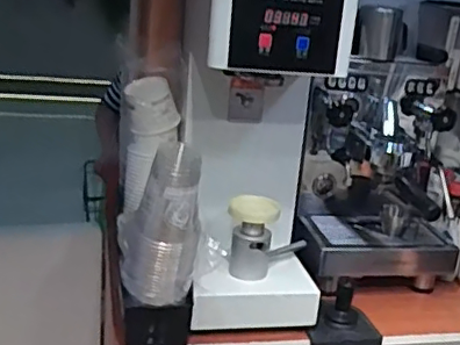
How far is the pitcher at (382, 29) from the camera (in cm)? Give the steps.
Opposite edges: (382, 5), (382, 61)
Actual span ≈ 10.8 cm
Apparent span = 61 - 5 = 56 px
Focal length ≈ 660 px
Distance from the camera = focal length · actual span / apparent span = 660 · 10.8 / 56 = 127.3 cm
